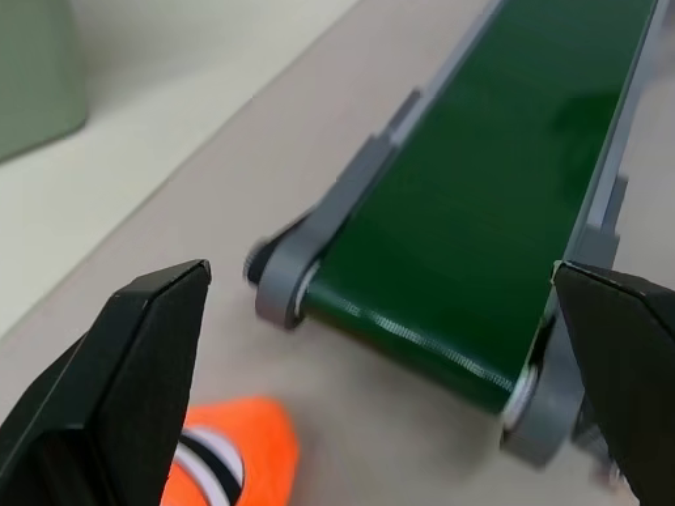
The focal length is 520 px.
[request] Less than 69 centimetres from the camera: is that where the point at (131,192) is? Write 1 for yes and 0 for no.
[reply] 1
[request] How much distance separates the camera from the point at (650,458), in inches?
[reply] Around 2.9 inches
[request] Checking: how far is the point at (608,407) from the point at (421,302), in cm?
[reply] Around 10.4 centimetres
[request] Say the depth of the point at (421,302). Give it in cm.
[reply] Around 18.7 centimetres
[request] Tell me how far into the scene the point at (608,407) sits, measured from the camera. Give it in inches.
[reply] Around 3.3 inches
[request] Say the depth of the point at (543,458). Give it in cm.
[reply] Around 16.1 centimetres
